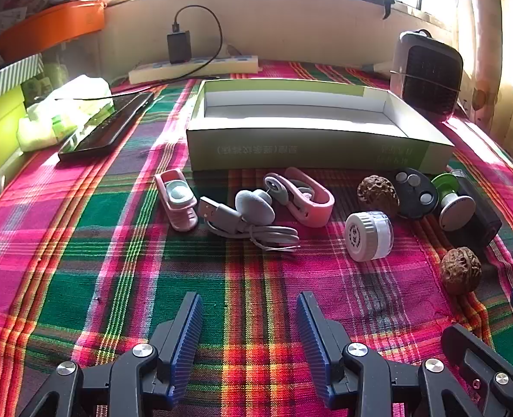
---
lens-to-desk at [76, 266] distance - 136 millimetres
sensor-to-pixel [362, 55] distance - 549 millimetres
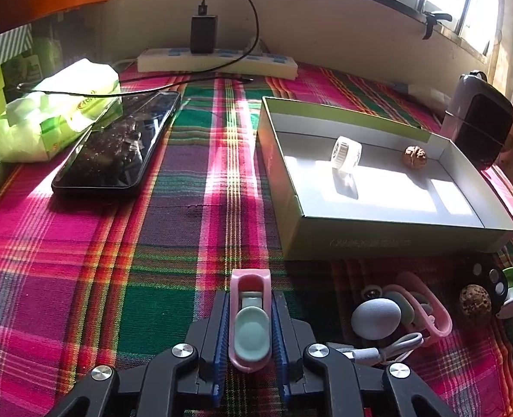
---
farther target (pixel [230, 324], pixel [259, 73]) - pixel [259, 73]
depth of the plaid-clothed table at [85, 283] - 118 millimetres
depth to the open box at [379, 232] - 134 millimetres
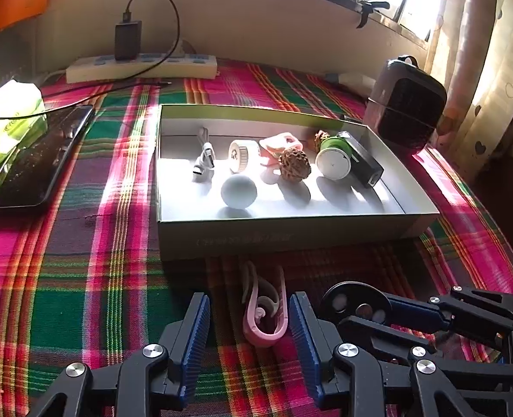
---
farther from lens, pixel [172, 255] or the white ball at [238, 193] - the white ball at [238, 193]
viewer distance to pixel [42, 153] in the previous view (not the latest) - 169 millimetres
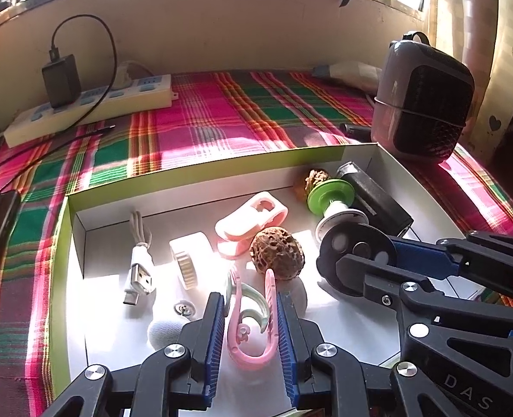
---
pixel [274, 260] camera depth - 131 millimetres
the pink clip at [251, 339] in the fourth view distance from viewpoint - 114 millimetres
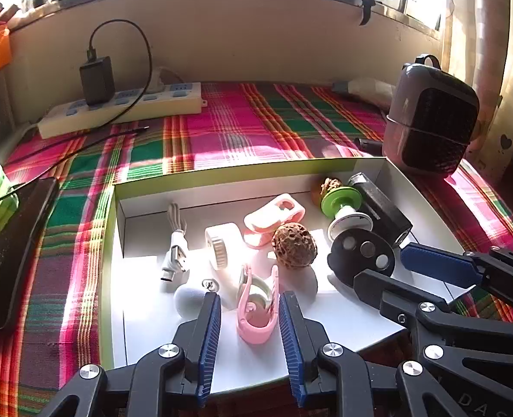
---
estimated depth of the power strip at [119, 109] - 311 millimetres
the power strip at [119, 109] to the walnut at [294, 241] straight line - 302 millimetres
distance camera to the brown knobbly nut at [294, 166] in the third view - 219 millimetres
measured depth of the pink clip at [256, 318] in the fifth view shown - 134 millimetres
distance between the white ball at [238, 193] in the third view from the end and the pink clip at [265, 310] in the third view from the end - 81 millimetres
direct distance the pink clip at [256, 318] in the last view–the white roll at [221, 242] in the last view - 48 millimetres
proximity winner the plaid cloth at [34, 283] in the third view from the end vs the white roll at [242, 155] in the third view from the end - the plaid cloth
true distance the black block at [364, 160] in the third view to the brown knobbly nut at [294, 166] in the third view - 87 millimetres
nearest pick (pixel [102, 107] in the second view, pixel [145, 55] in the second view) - pixel [102, 107] in the second view
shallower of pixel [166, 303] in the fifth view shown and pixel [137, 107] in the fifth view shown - pixel [166, 303] in the fifth view shown
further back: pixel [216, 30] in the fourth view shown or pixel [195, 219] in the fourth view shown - pixel [216, 30] in the fourth view shown
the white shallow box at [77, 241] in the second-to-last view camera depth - 137 millimetres
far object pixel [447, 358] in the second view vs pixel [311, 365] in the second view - pixel [447, 358] in the second view
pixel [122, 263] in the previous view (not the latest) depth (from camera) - 144 millimetres
